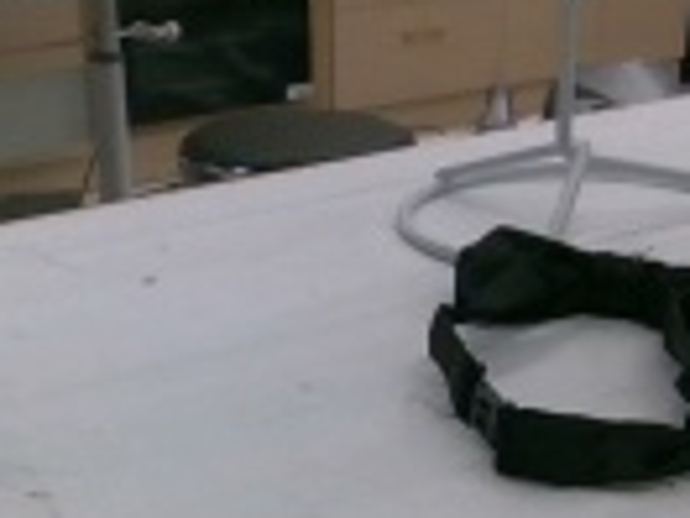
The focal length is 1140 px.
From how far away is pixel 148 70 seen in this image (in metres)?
2.877

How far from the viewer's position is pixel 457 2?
3.162 m

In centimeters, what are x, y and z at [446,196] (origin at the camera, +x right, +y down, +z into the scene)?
(4.0, -2.5, 48.0)

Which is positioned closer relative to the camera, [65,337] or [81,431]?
[81,431]

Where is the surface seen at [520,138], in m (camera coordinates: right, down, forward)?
(0.082, -0.058, 0.573)

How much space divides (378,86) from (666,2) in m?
0.977

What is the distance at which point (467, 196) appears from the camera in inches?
18.87

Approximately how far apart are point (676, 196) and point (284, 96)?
2.661 m

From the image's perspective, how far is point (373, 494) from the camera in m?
0.257

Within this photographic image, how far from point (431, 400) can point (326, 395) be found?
0.090ft

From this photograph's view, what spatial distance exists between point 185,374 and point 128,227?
13.9cm

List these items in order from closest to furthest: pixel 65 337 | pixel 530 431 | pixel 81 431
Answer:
pixel 530 431
pixel 81 431
pixel 65 337

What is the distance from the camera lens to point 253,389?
0.309 metres

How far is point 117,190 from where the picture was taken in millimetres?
2164

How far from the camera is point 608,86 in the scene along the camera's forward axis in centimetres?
258.5

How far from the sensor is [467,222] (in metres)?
0.449

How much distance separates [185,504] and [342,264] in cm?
16.3

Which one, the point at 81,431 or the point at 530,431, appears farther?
the point at 81,431

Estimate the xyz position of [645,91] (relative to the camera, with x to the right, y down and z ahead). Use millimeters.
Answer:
(616, -349, 2509)

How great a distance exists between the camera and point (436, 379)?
0.314m

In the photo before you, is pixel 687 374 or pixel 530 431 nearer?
pixel 530 431

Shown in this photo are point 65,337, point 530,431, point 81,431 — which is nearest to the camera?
point 530,431

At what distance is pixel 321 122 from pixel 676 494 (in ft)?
4.513
